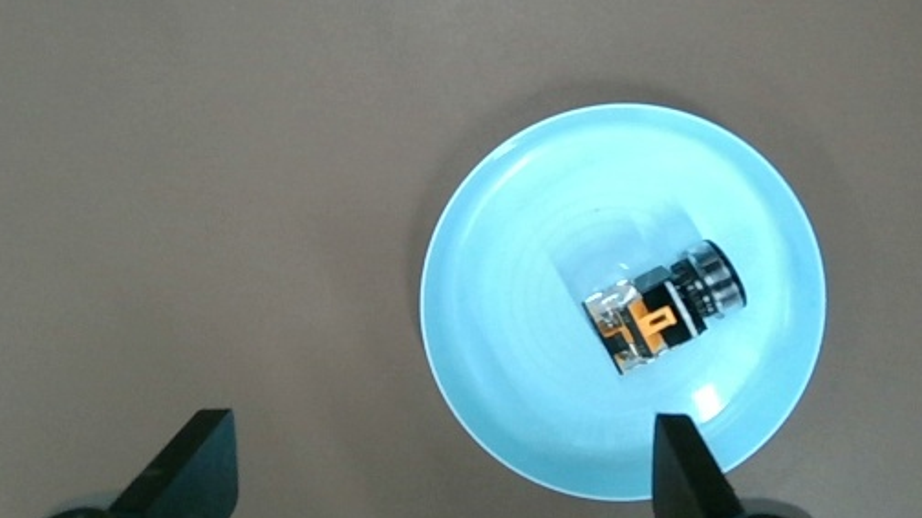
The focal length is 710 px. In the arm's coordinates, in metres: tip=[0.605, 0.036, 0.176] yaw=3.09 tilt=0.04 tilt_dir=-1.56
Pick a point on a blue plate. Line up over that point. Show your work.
Blue plate: pixel (503, 324)
Spot straight below the gripper: (469, 297)
Error right in the picture ≈ 0.016 m
Error up in the picture ≈ -0.014 m
Picture right, in the arm's axes = (cos(yaw), sin(yaw)) = (cos(3.09), sin(3.09)) = (-0.999, 0.052)
Picture up, in the arm's axes = (-sin(yaw), cos(yaw)) = (-0.052, -0.999)
Move = error right * picture right + error up * picture up = 0.016 * (-0.999, 0.052) + (-0.014) * (-0.052, -0.999) = (-0.015, 0.015) m
Goal = tip + move = (0.605, 0.036) + (-0.015, 0.015) = (0.590, 0.051) m
Length of the move = sqrt((-0.015)^2 + 0.015^2) = 0.021 m
Lined up to begin with (within 0.02 m)? 0.021 >= 0.02, so no
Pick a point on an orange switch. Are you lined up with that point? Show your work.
Orange switch: pixel (666, 306)
Spot straight below the gripper: (469, 297)
Error right in the picture ≈ 0.087 m
Error up in the picture ≈ 0.000 m
Picture right, in the arm's axes = (cos(yaw), sin(yaw)) = (cos(3.09), sin(3.09)) = (-0.999, 0.052)
Picture up, in the arm's axes = (-sin(yaw), cos(yaw)) = (-0.052, -0.999)
Move = error right * picture right + error up * picture up = 0.087 * (-0.999, 0.052) + 0.000 * (-0.052, -0.999) = (-0.087, 0.005) m
Goal = tip + move = (0.605, 0.036) + (-0.087, 0.005) = (0.518, 0.041) m
Length of the move = sqrt((-0.087)^2 + 0.005^2) = 0.087 m
Lined up (within 0.02 m)? 0.087 >= 0.02, so no
